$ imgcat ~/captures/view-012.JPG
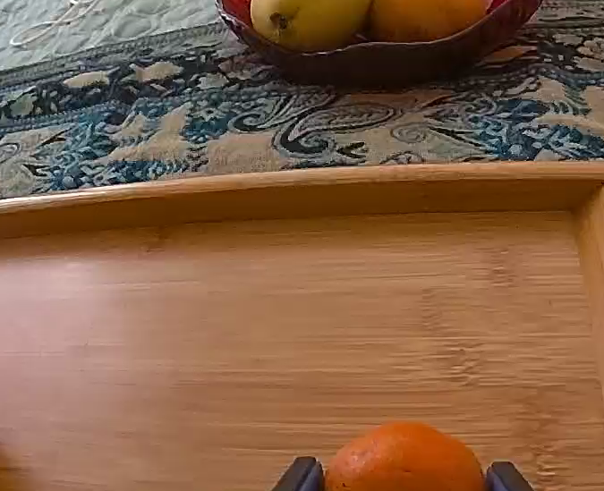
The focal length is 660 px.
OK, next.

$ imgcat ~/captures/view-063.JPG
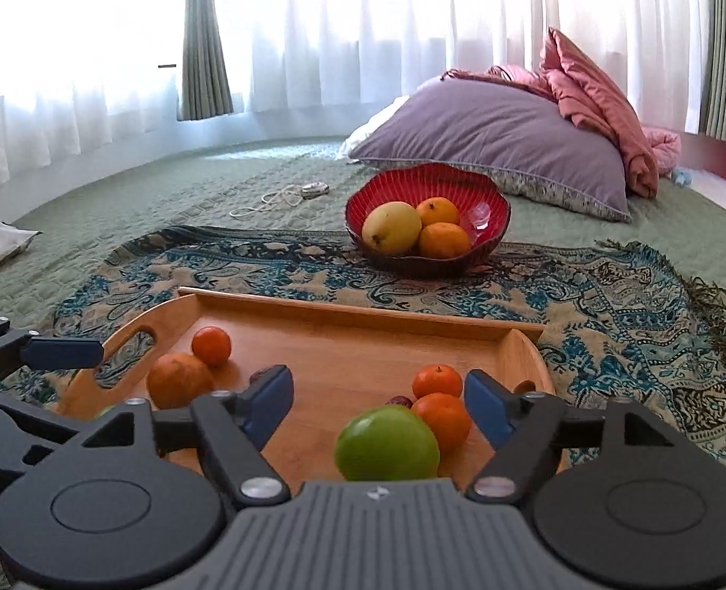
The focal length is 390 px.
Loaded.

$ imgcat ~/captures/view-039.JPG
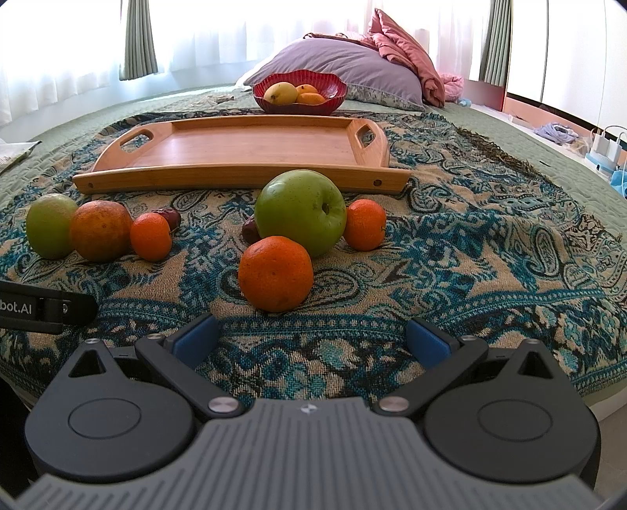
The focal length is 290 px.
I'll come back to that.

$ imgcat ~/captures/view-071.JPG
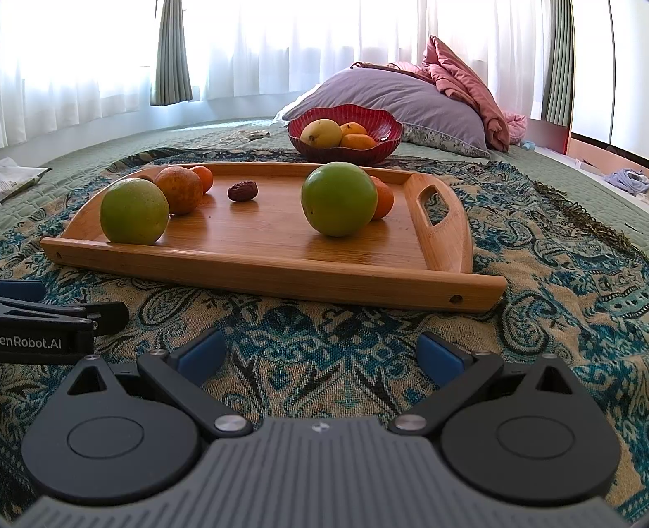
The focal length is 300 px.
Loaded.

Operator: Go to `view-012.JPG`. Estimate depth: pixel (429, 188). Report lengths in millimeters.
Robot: The camera sees pixel (429, 188) at a depth of 251 mm.
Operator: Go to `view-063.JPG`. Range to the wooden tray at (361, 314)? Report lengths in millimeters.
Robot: The wooden tray at (361, 314) has a depth from the camera of 367 mm.
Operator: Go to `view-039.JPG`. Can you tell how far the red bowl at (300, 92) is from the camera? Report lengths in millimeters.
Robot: The distance between the lens and the red bowl at (300, 92) is 605 mm.
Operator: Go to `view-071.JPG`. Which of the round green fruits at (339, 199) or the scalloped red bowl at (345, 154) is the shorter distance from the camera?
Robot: The nearer to the camera, of the round green fruits at (339, 199) and the scalloped red bowl at (345, 154), is the round green fruits.
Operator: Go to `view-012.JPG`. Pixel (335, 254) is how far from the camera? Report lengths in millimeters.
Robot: Pixel (335, 254) is at a depth of 250 mm.
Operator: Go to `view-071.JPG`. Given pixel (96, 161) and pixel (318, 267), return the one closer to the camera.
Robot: Of pixel (96, 161) and pixel (318, 267), the lower depth value goes to pixel (318, 267).
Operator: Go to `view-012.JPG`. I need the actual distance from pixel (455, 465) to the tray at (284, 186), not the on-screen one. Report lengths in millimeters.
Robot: From pixel (455, 465) to the tray at (284, 186) it is 159 mm.
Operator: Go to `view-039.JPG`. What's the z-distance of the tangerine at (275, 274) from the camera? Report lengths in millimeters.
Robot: Seen from the camera, the tangerine at (275, 274) lies at a depth of 143 mm.
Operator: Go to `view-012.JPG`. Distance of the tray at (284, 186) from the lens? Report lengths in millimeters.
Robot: Seen from the camera, the tray at (284, 186) lies at a depth of 263 mm.
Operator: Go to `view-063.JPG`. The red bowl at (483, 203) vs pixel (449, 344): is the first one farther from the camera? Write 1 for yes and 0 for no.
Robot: 1
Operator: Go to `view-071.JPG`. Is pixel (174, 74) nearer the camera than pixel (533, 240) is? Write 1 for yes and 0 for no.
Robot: 0
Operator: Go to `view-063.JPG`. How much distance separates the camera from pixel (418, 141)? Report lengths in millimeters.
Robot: The camera is separated from pixel (418, 141) by 879 mm.
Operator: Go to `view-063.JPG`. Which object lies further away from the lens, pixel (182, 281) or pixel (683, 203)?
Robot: When pixel (182, 281) and pixel (683, 203) are compared by camera distance, the farther is pixel (683, 203).
